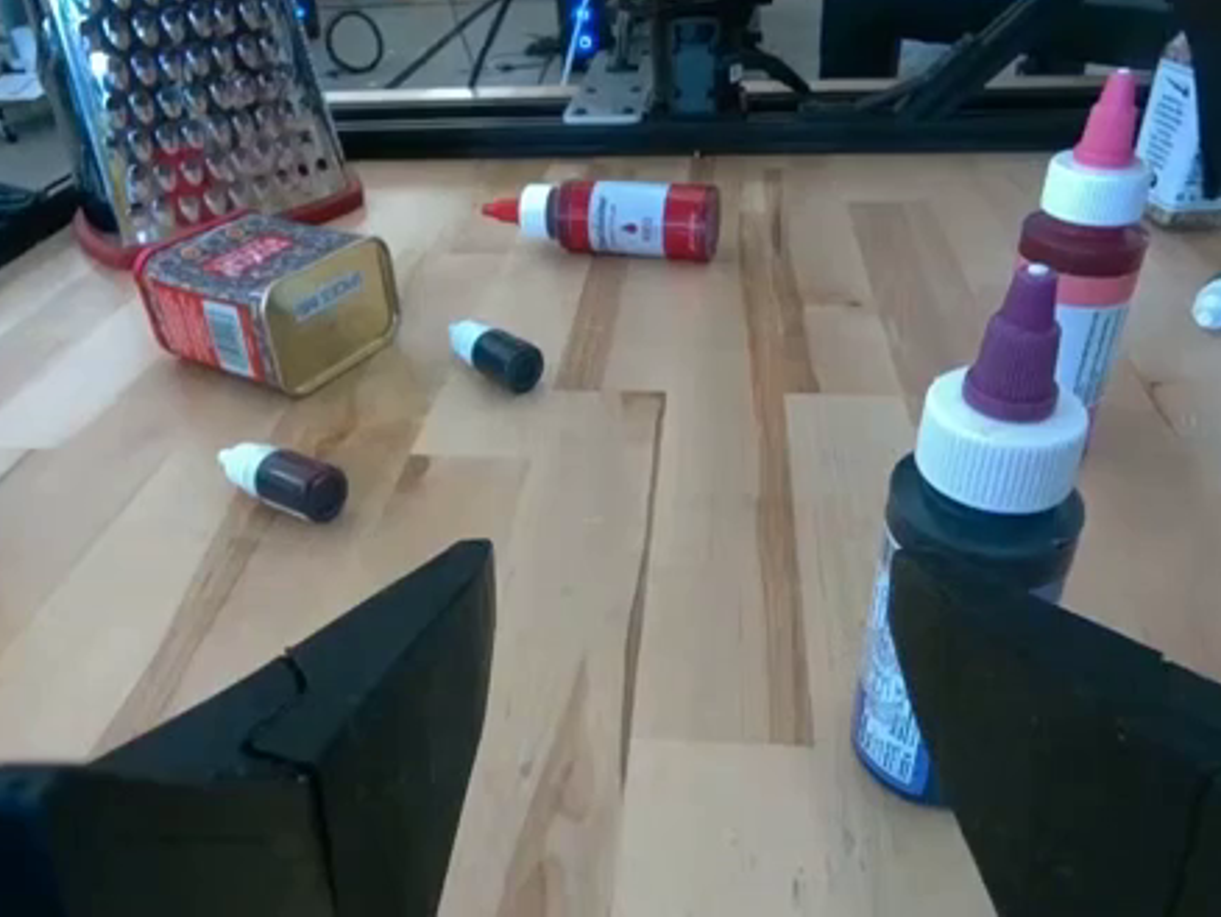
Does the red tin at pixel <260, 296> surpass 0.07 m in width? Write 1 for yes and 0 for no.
1
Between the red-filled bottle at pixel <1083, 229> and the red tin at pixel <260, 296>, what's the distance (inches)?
10.7
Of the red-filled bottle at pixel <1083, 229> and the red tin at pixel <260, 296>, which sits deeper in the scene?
red tin
